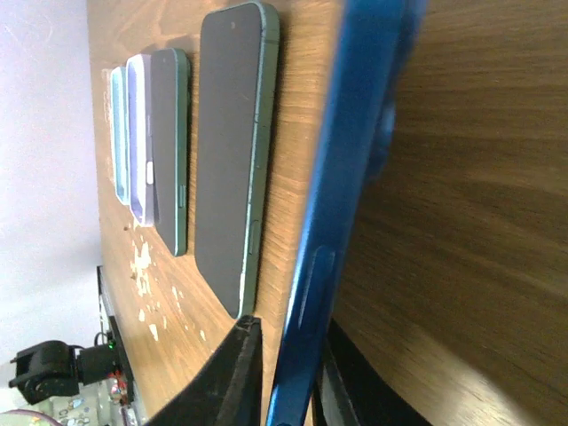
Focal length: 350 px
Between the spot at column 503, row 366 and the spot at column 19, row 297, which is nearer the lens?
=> The spot at column 503, row 366
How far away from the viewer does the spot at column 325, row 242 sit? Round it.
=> 3 inches
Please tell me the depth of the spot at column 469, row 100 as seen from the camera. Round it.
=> 3 inches
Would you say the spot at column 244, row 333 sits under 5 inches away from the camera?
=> Yes
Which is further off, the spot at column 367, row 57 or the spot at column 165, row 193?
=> The spot at column 165, row 193
